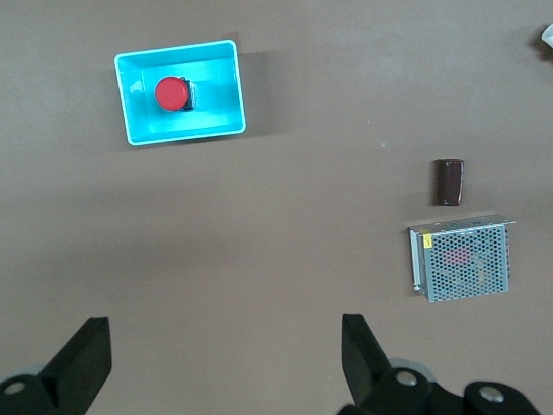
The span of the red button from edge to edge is 0.039 m.
